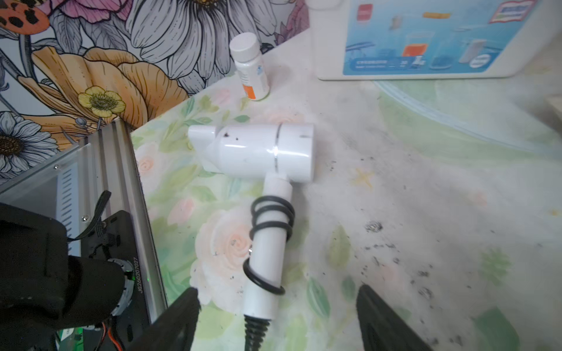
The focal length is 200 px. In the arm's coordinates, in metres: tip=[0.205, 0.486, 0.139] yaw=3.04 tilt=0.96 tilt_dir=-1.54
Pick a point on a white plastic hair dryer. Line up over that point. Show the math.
White plastic hair dryer: pixel (265, 152)
Where the gripper would land: (300, 295)
Gap right in the picture ≈ -0.026 m
Gap up in the picture ≈ 0.127 m
Picture right, in the arm's axes = (cos(yaw), sin(yaw)) = (cos(3.04), sin(3.04)) = (-0.995, 0.101)
Picture up, in the arm's axes = (-sin(yaw), cos(yaw)) = (-0.101, -0.995)
Move = gap right × picture right + gap up × picture up = -0.026 × (-0.995, 0.101) + 0.127 × (-0.101, -0.995) = (0.013, -0.129) m
New position = tip + move = (0.205, 0.486) + (0.013, -0.129) = (0.218, 0.357) m
Length of the move = √(0.013² + (-0.129)²) = 0.130 m
Lined up to begin with (within 0.02 m)? 0.130 ≥ 0.02, so no
